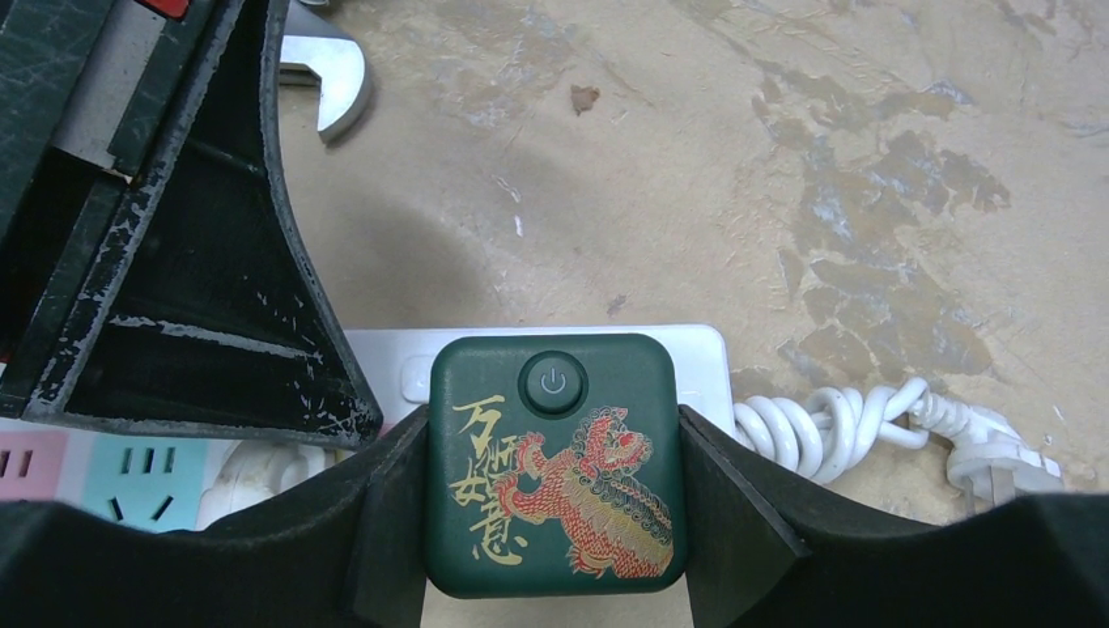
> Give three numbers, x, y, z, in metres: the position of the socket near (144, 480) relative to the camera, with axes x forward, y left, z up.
(0.169, 0.127, -0.048)
